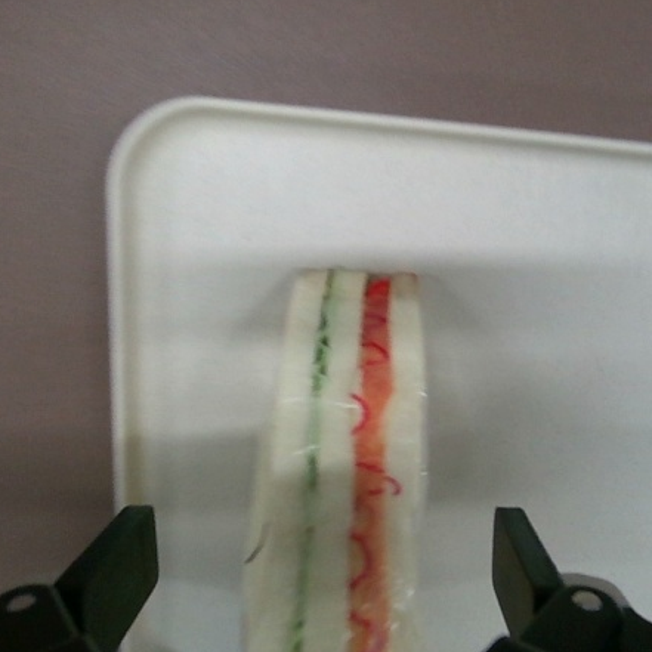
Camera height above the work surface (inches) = 9.1
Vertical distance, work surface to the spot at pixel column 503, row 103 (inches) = 0.0
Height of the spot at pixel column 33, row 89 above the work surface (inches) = 0.0
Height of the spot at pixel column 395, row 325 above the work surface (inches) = 1.7
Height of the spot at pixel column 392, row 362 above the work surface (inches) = 2.2
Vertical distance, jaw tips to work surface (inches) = 3.4
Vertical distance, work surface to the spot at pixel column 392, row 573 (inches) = 3.5
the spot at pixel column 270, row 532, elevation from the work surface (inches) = 3.3
